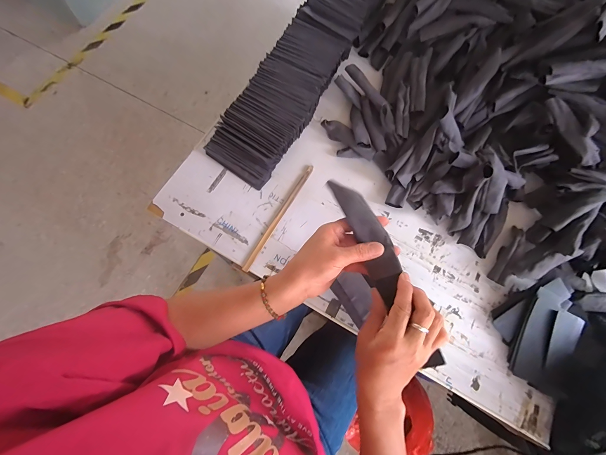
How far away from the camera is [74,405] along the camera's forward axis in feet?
0.69

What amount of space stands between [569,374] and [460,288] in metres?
0.21

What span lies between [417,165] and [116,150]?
5.315ft

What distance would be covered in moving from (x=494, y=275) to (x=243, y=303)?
1.687 ft

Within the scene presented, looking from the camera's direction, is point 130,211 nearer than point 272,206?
No

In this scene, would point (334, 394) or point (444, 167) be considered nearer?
point (334, 394)

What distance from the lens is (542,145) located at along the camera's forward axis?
596mm

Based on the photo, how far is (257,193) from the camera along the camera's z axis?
1.975 feet

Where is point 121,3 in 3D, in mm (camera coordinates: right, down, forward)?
(-1229, -1513, 1877)

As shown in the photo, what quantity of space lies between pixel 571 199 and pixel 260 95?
697 mm

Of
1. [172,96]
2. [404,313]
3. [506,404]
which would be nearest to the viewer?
[404,313]

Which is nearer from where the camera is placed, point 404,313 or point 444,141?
point 404,313

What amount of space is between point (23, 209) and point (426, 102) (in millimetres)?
1953

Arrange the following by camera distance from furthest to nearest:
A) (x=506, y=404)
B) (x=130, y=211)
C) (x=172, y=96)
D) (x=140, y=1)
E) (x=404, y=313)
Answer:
(x=140, y=1), (x=172, y=96), (x=130, y=211), (x=506, y=404), (x=404, y=313)

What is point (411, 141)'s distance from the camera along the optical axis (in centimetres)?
61.2

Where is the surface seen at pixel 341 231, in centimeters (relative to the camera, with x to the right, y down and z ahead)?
(5.1, 0.5, 36.3)

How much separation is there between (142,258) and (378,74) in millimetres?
1252

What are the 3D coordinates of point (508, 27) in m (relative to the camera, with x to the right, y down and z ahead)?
(0.432, -0.419, 0.582)

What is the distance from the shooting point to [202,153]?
2.021ft

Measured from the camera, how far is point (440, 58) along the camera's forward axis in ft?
2.12

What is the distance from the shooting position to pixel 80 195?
4.787 feet

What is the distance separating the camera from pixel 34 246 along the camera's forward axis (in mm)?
1344

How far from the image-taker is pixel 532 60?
553 mm
